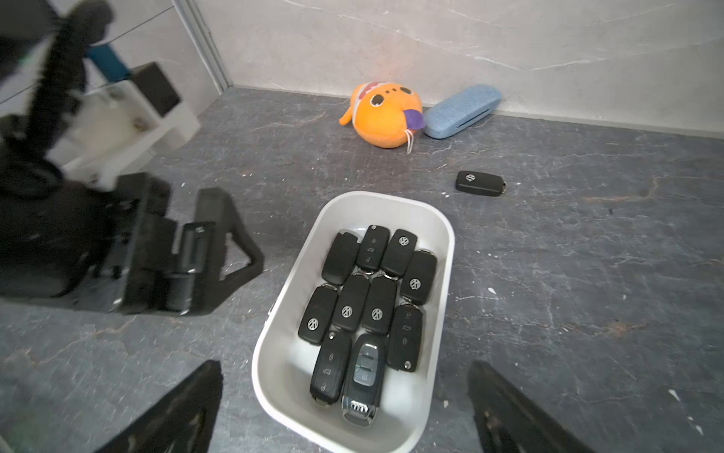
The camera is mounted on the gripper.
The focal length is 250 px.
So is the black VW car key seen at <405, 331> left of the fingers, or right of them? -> Right.
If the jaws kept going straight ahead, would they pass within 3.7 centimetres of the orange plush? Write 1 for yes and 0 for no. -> 0
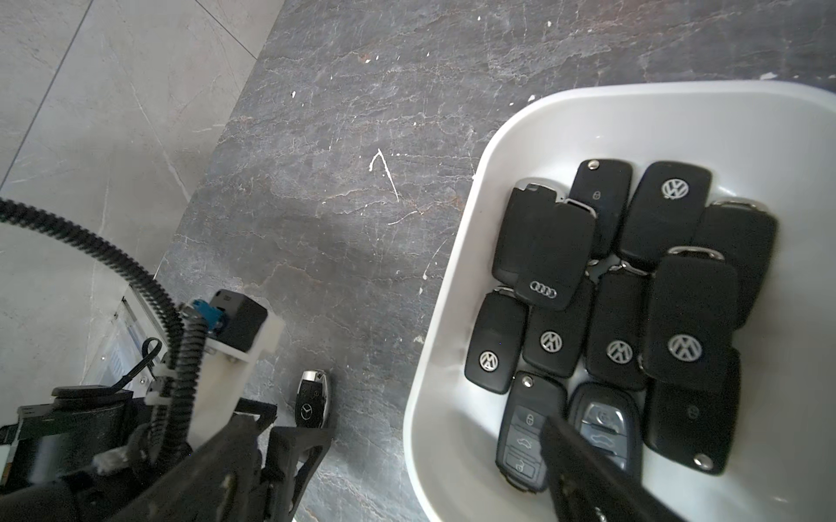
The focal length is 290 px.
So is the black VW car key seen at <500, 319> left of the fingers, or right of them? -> Right.
